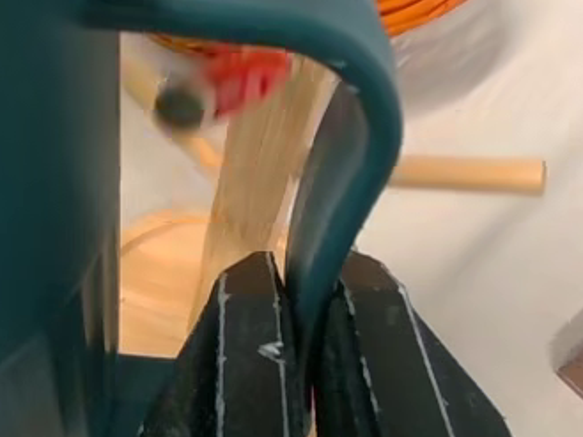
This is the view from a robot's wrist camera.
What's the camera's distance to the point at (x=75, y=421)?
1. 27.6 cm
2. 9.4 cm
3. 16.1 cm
2

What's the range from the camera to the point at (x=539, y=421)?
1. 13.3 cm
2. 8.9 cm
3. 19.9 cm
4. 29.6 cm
4

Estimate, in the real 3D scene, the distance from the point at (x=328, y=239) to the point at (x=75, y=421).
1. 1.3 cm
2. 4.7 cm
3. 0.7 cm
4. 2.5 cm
2

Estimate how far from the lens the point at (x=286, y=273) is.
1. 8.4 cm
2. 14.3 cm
1

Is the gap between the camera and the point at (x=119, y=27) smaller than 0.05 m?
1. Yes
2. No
2

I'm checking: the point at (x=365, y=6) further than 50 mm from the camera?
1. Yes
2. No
1

